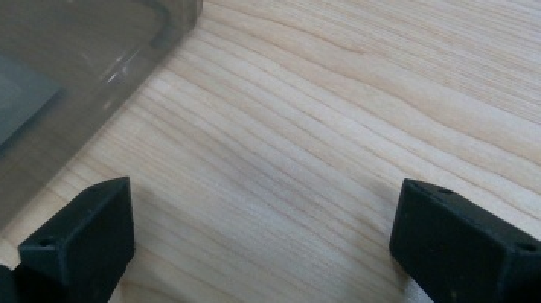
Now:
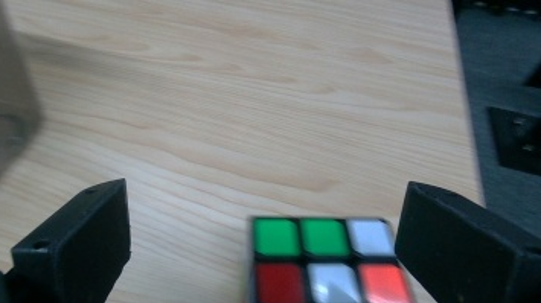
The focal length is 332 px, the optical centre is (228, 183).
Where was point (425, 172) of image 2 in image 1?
out of view
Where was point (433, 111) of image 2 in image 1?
out of view
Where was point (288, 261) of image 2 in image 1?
moved
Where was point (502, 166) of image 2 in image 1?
out of view
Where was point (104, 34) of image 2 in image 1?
out of view
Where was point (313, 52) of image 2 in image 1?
out of view
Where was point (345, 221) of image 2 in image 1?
out of view
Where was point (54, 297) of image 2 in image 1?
on the gripper
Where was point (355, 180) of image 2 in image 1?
out of view
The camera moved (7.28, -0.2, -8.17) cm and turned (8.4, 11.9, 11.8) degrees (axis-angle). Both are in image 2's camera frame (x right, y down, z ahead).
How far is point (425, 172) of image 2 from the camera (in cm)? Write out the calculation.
Same point in image 1: out of view, so can't triangulate
Depth ≈ 22.1 cm
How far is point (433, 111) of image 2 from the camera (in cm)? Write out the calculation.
Same point in image 1: out of view, so can't triangulate
Depth ≈ 25.9 cm
